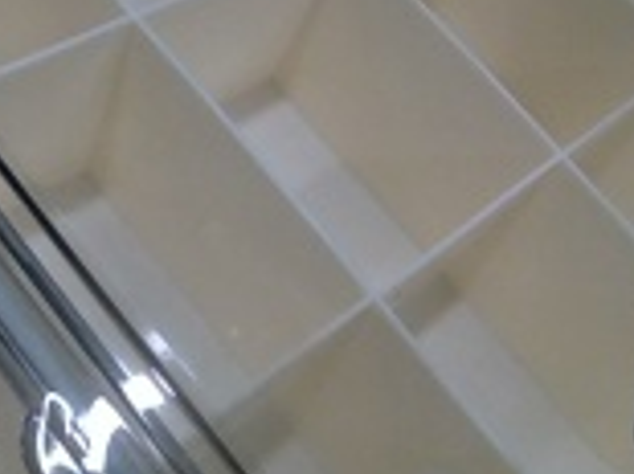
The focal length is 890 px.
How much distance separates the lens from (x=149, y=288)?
0.178m

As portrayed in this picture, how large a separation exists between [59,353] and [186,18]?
106 mm

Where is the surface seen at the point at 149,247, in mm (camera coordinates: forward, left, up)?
(181, 35, -2)

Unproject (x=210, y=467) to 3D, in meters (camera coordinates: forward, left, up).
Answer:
(0.071, 0.009, -0.019)

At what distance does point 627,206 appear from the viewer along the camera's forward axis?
0.236 m

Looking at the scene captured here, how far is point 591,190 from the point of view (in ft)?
0.577

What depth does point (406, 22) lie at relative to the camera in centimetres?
18.7

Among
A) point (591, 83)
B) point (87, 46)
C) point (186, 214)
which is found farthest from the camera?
point (591, 83)

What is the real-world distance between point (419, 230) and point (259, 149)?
4.1 centimetres

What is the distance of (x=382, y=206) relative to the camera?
0.212m

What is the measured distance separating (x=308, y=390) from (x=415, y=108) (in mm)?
69

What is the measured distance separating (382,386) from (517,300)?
0.061m

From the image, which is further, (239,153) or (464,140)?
(464,140)

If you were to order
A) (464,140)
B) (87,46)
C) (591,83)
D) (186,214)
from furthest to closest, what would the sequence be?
(591,83) → (464,140) → (186,214) → (87,46)

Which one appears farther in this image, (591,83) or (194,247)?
(591,83)

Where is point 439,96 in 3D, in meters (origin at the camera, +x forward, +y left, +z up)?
(0.189, -0.025, 0.029)

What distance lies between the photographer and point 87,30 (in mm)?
146

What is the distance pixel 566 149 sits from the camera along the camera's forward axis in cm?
17.8

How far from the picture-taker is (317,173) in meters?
0.211

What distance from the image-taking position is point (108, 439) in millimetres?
70

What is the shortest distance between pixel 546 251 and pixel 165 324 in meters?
0.079

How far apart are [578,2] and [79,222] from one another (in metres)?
0.131

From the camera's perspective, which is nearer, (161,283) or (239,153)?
(239,153)
